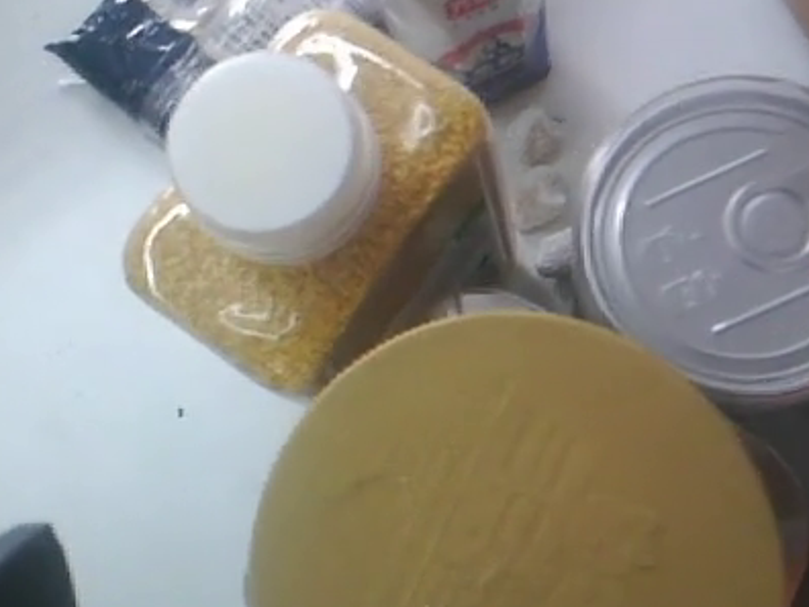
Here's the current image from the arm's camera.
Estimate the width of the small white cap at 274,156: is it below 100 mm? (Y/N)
Y
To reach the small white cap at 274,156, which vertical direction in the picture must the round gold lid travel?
up
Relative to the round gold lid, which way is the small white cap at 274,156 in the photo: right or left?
left
